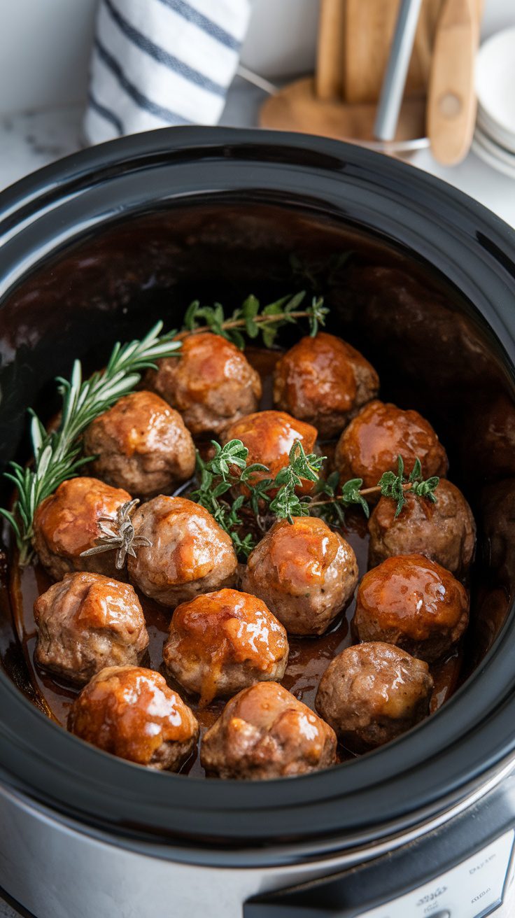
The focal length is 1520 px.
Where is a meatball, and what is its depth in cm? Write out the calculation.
Location: (266, 736)
Edges: (202, 740), (333, 733)
Size in the image = sqrt((333 - 202)**2 + (740 - 733)**2) = 131 px
True size ~ 4.2 cm
Depth = focal length * true size / size in the image = 1520 * 4.2 / 131 = 48.7 cm
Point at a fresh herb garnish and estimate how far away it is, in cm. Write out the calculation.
Location: (288, 488)
Edges: (189, 495), (437, 485)
Size in the image = sqrt((437 - 189)**2 + (495 - 485)**2) = 248 px
True size ~ 9.0 cm
Depth = focal length * true size / size in the image = 1520 * 9.0 / 248 = 55.2 cm
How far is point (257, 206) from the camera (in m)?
0.575
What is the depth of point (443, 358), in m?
0.576
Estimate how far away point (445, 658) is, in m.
0.543
